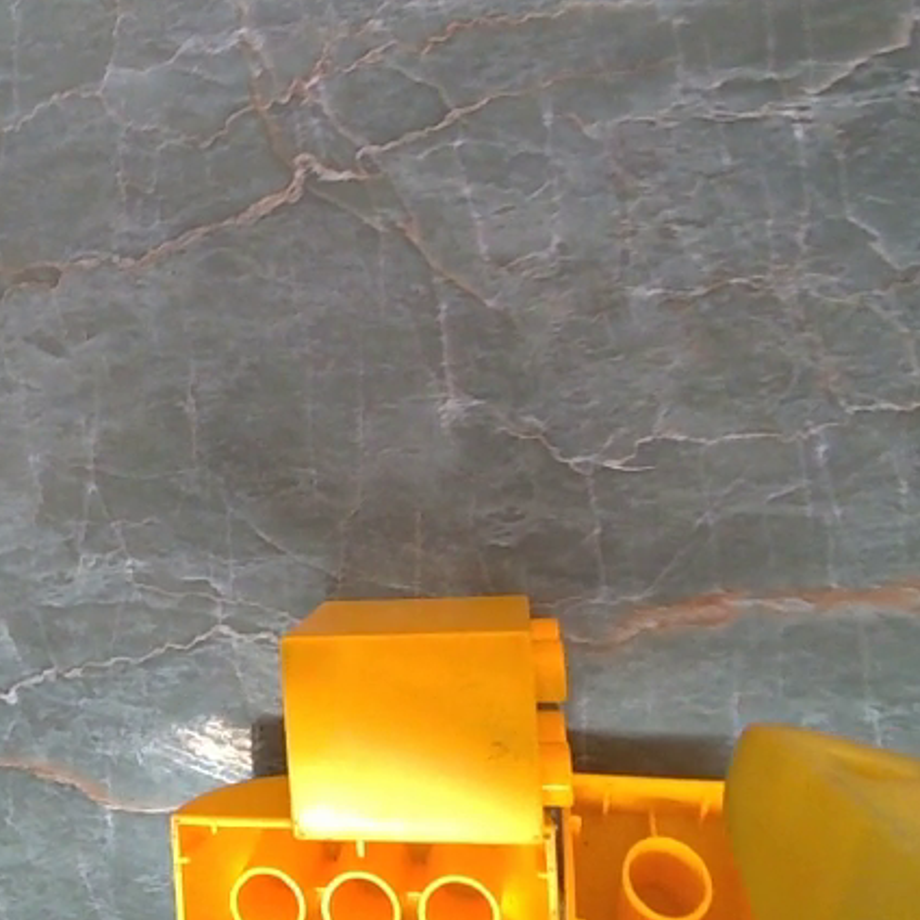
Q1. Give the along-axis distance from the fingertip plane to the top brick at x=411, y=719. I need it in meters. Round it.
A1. About 0.03 meters.

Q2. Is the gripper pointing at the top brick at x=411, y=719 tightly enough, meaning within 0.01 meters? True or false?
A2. False.

